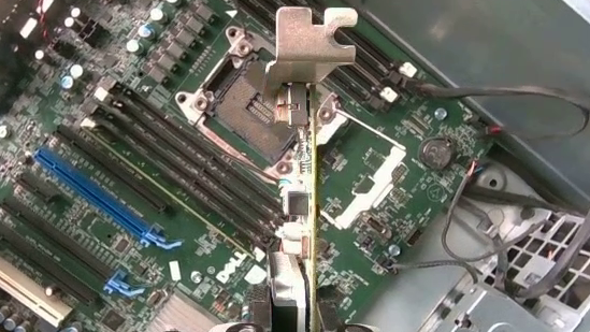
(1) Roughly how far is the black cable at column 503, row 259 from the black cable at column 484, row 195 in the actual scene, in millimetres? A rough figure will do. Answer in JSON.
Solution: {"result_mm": 48}
